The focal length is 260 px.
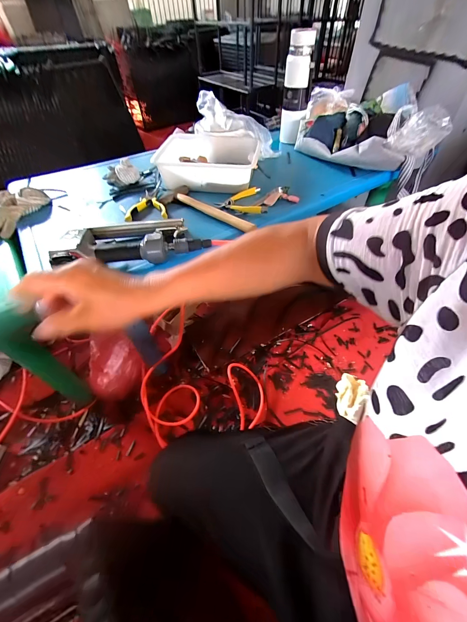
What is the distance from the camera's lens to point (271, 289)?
0.318 m

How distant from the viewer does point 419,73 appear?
2.830 ft

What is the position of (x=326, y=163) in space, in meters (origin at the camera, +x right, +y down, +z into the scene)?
(0.282, -0.447, 0.793)

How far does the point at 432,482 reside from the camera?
16.7cm

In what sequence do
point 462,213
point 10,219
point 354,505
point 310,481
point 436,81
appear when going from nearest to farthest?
point 462,213 < point 354,505 < point 310,481 < point 10,219 < point 436,81

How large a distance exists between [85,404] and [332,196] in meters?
0.962

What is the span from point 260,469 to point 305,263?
0.276m

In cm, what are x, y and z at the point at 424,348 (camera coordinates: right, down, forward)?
(13.8, 2.7, 18.9)

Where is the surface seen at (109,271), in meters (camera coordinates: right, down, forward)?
(-0.127, -0.041, 0.268)

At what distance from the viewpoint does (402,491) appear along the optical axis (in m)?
0.180

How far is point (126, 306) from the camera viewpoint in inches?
10.27

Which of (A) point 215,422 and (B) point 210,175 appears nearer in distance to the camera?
(B) point 210,175

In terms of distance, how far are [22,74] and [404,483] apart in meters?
1.734

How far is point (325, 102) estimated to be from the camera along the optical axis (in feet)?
3.122

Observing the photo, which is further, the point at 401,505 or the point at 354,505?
the point at 354,505

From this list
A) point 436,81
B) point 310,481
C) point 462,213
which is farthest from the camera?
point 436,81

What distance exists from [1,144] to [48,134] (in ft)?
0.868

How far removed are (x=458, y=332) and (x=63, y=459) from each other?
93.5cm

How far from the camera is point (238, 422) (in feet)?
2.597

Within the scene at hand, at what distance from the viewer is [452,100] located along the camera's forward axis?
78.9 cm

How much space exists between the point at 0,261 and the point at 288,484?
2.266ft

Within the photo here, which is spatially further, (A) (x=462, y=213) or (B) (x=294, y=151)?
(B) (x=294, y=151)

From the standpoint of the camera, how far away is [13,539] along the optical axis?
2.054 ft
